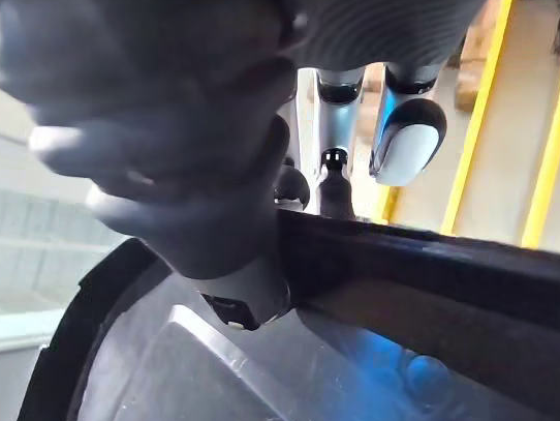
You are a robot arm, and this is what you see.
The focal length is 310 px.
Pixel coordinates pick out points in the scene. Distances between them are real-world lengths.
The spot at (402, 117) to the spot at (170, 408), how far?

approximately 159 millimeters

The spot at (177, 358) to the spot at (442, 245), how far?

approximately 134 millimeters

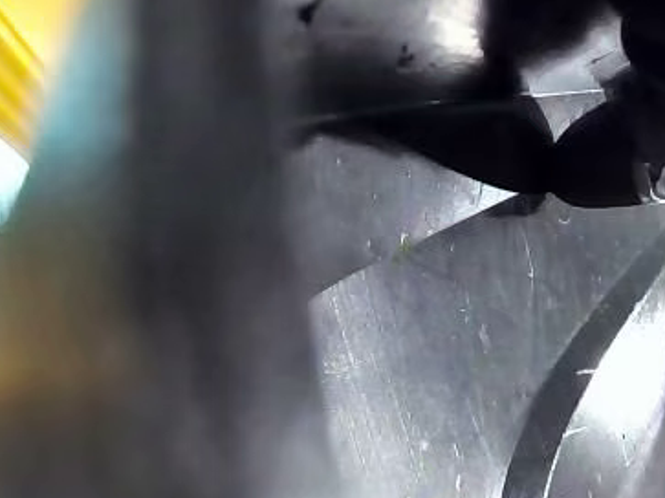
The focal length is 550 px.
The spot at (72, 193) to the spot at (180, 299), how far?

approximately 25 millimeters

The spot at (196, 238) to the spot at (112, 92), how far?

approximately 29 millimeters

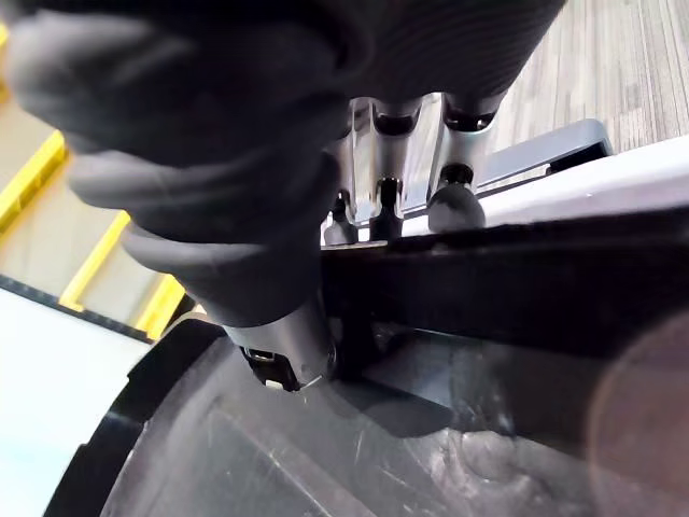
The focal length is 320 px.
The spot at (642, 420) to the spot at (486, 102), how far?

approximately 83 millimeters

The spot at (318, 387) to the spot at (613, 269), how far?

approximately 94 millimeters

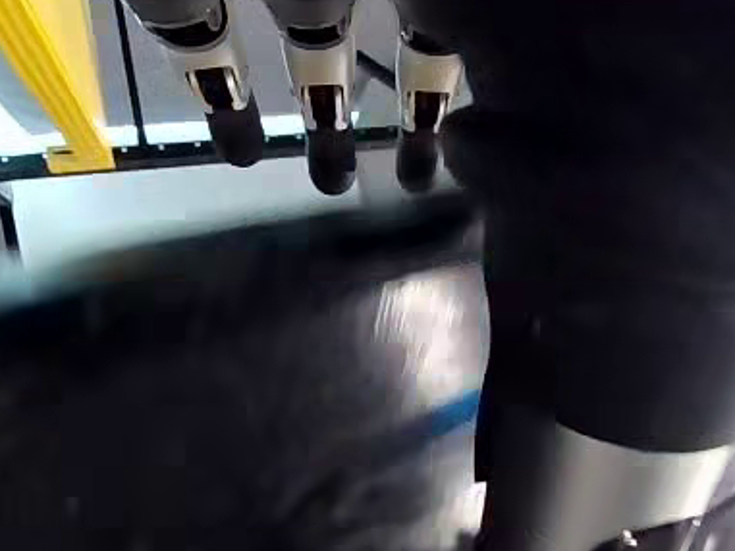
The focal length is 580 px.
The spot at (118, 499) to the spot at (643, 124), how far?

approximately 135 millimeters

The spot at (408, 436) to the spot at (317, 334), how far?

approximately 36 millimeters

